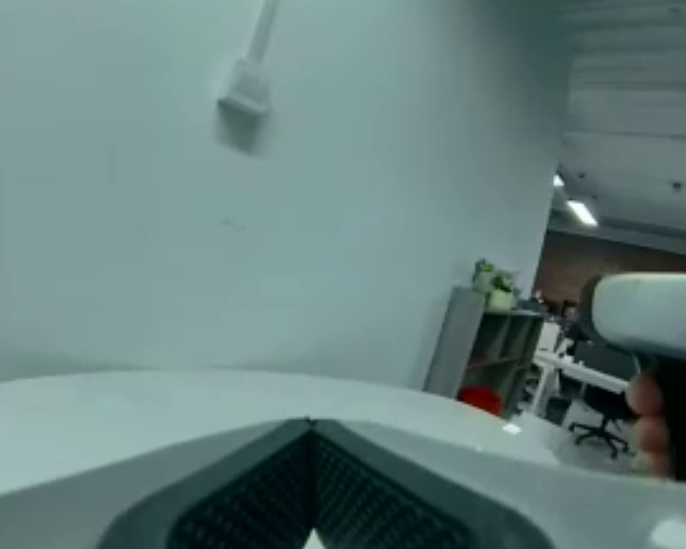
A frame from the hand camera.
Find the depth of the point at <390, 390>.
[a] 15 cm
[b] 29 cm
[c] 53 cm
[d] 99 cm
d
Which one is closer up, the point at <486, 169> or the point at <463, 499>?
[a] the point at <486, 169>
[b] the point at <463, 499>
b
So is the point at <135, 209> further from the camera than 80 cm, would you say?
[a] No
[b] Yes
a
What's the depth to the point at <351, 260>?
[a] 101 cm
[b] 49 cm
a
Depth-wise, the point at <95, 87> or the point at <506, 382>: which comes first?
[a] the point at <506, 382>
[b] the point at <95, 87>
b
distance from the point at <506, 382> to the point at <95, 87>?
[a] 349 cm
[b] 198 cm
b
